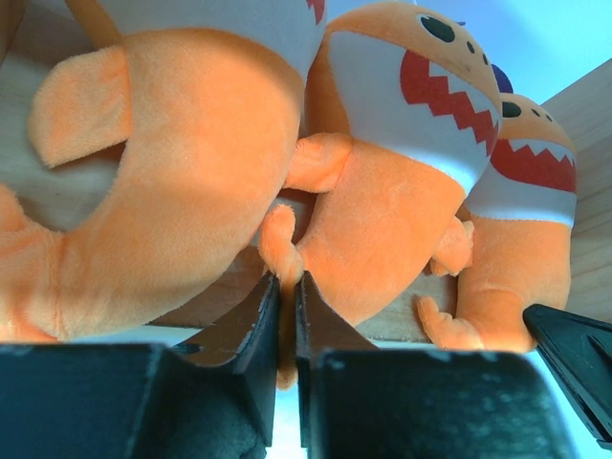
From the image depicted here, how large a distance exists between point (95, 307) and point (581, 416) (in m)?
0.270

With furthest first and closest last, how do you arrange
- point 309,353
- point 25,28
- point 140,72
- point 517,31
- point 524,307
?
point 517,31 > point 524,307 > point 25,28 > point 140,72 > point 309,353

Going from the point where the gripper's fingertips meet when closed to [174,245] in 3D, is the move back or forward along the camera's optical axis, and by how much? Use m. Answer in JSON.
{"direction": "back", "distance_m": 0.035}

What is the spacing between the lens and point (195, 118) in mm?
116

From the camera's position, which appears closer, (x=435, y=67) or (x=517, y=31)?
(x=435, y=67)

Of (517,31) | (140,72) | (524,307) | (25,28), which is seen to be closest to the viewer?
(140,72)

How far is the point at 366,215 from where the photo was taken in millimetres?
168

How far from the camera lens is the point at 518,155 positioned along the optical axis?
244mm

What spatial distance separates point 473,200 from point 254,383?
0.221 m

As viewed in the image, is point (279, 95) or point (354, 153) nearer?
point (279, 95)

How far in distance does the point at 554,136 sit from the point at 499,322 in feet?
0.435

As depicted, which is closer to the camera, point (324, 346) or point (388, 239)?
point (324, 346)

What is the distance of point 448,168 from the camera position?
0.180 m

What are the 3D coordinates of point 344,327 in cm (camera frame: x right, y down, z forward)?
(0.9, 2.2, 8.8)

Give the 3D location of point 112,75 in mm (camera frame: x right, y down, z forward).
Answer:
(-62, -51, 120)

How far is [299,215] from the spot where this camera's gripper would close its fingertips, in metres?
0.056

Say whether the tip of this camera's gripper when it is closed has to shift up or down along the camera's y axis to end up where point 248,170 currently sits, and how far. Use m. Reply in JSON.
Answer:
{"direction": "up", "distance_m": 0.038}

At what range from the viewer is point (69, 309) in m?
0.101

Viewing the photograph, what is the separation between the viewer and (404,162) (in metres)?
0.174

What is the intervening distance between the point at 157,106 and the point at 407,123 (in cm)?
11.0

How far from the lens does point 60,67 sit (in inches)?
4.80

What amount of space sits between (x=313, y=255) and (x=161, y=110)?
0.082m

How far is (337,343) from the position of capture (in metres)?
0.078

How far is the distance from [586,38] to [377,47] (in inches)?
13.97

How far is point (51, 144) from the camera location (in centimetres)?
11.9

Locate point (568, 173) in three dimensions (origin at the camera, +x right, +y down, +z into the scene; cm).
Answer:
(17.6, -4.0, 24.8)

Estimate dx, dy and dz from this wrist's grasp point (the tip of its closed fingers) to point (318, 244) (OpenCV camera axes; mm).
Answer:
(11, -12, 16)
